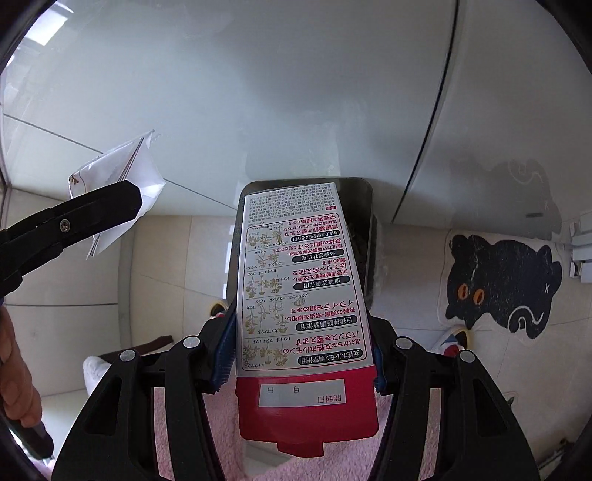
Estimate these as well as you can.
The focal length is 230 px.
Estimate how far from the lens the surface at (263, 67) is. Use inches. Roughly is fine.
4 inches
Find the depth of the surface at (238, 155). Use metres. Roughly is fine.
0.24 metres
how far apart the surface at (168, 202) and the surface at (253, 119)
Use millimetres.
496 millimetres
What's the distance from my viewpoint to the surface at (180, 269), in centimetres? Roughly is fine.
83 centimetres
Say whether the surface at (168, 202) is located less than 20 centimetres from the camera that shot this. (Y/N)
N
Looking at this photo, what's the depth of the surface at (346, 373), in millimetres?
70 millimetres
